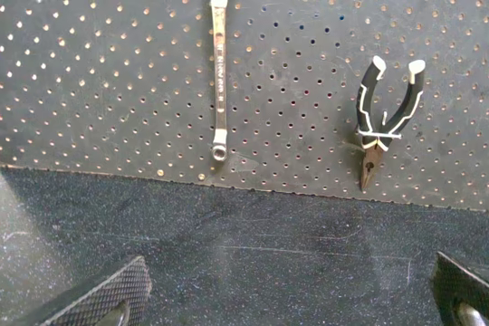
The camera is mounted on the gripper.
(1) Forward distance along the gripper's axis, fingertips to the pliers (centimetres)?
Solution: Something like 21.8 cm.
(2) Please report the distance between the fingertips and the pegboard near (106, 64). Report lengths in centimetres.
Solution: That's about 32.1 cm.
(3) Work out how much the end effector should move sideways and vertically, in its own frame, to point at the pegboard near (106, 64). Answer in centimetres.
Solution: Shift 20.6 cm left and 3.0 cm up.
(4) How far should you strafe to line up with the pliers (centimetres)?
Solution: 8.4 cm right, roughly.
